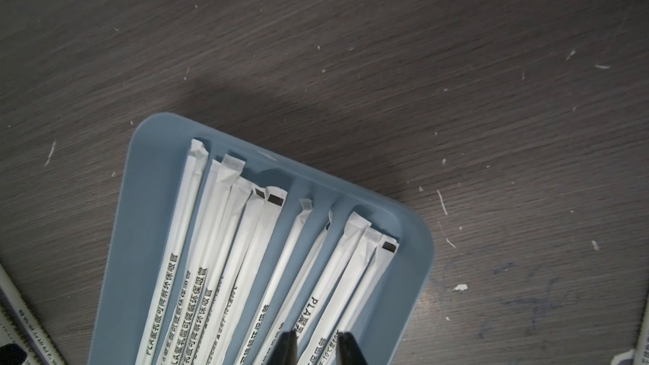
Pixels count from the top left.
the blue-grey storage box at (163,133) left or right of hand: Left.
forward gap from the gripper tips along the tool axis to the blue-grey storage box: 3.6 in.
Vertical gripper aim correction toward the blue-grey storage box (wrist cam): Up.
